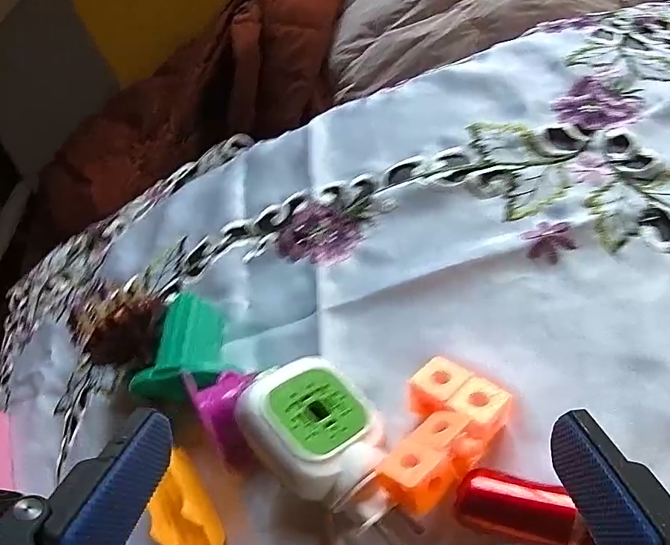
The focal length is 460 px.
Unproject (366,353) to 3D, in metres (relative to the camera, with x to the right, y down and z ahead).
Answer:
(0.015, 0.041, 0.226)

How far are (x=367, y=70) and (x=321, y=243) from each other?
28.3 centimetres

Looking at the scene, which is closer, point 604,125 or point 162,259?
point 604,125

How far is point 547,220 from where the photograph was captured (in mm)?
226

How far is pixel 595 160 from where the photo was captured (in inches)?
9.23

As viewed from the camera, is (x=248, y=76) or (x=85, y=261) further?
(x=248, y=76)

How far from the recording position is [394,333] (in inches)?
8.93

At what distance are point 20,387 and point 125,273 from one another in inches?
6.35

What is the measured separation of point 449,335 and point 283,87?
1.410ft

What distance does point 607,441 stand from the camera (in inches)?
3.24

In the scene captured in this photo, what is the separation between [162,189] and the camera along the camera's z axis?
434 mm

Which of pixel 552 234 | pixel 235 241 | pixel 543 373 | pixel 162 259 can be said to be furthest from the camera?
pixel 162 259

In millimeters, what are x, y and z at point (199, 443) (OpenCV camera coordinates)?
(-76, 94, 233)

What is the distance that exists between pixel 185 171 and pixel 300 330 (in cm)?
26.2

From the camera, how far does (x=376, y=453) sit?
0.168 metres

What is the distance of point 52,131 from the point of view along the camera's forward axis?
33.29 inches

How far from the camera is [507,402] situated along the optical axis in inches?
6.63

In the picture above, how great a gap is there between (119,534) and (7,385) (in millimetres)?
412

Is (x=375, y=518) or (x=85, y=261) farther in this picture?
(x=85, y=261)

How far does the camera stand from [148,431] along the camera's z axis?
0.098 meters

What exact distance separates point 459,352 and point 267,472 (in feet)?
0.362

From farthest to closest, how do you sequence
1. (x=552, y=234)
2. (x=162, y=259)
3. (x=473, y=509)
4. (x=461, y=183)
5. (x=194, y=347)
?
(x=162, y=259) → (x=461, y=183) → (x=194, y=347) → (x=552, y=234) → (x=473, y=509)

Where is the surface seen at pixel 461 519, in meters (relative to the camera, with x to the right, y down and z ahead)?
(0.047, 0.093, 0.149)
